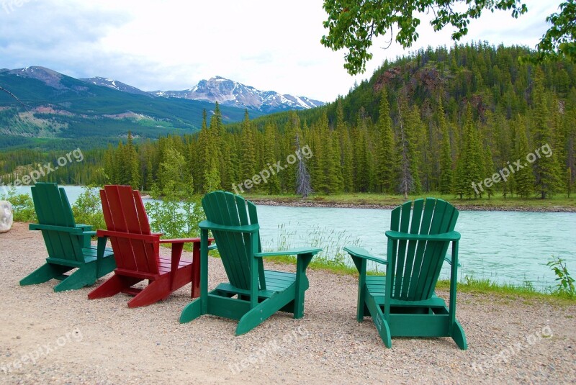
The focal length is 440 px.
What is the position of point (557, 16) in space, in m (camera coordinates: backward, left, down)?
(-5.53, -3.37, -2.19)

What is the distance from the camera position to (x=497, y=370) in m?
3.46

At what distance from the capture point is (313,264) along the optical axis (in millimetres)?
8828

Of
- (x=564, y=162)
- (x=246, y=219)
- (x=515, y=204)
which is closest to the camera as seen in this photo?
(x=246, y=219)

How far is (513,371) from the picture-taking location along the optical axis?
135 inches

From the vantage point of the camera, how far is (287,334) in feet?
13.6

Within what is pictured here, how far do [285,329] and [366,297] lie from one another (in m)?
0.94

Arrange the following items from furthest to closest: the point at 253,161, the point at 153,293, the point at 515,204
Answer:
1. the point at 253,161
2. the point at 515,204
3. the point at 153,293

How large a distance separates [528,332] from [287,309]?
2476mm

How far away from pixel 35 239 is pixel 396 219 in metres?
9.93

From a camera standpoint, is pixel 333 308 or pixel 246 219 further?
pixel 333 308

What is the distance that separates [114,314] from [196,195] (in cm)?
957

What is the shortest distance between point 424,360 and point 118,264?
357cm

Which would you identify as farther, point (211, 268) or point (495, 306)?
point (211, 268)

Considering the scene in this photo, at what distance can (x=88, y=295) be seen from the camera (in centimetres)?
533

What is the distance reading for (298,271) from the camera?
464cm

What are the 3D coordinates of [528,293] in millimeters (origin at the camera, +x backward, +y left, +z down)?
(-6840, -3720, 1557)

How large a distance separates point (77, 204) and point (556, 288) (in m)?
13.9

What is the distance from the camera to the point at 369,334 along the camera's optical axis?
4230mm

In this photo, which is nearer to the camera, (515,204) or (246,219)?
(246,219)

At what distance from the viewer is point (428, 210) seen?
3850 millimetres

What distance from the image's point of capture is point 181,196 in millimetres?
14039

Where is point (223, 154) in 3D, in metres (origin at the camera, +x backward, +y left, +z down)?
(-67.44, 9.81, -5.81)
